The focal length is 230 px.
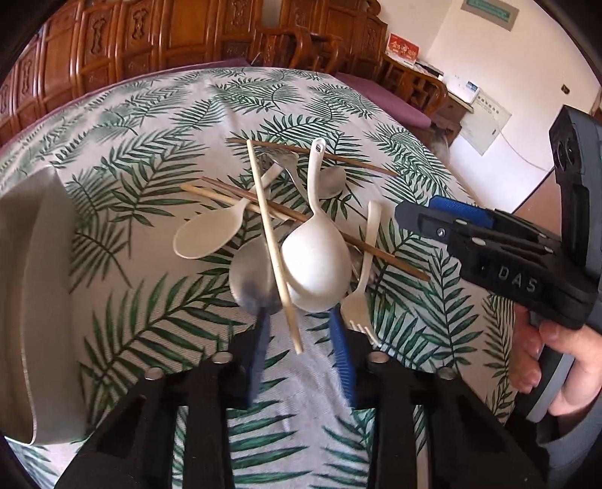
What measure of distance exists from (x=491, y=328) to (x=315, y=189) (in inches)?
9.41

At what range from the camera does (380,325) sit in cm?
15.5

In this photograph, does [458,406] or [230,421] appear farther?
[230,421]

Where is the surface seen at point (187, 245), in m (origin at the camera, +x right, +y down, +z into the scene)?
(-0.070, -0.007, 0.131)

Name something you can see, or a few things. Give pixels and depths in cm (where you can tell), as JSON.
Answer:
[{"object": "white ladle spoon", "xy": [316, 271], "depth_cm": 13.9}, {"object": "cream rice spoon", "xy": [211, 233], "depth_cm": 14.4}, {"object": "pale chopstick", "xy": [272, 245], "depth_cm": 14.6}, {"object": "grey metal tray", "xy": [34, 301]}, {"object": "metal spoon", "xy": [250, 278], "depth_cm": 13.8}, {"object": "cream fork", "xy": [361, 301], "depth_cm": 15.4}]

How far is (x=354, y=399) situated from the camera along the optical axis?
0.06 m

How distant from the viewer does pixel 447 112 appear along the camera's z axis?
1.04m

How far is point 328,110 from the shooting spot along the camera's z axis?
0.34m

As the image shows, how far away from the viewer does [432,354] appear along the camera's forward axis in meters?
0.15

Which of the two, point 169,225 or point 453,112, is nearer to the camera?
point 169,225

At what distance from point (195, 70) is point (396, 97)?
3.404ft

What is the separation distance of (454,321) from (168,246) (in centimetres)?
24.7

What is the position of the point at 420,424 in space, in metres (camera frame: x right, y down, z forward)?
(0.087, 0.122, 0.117)

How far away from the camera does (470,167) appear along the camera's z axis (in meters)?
1.26

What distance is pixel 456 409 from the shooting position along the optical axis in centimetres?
4.7

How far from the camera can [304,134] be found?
0.27 metres

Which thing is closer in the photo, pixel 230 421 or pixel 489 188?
pixel 230 421

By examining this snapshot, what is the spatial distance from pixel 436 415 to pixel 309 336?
97 mm
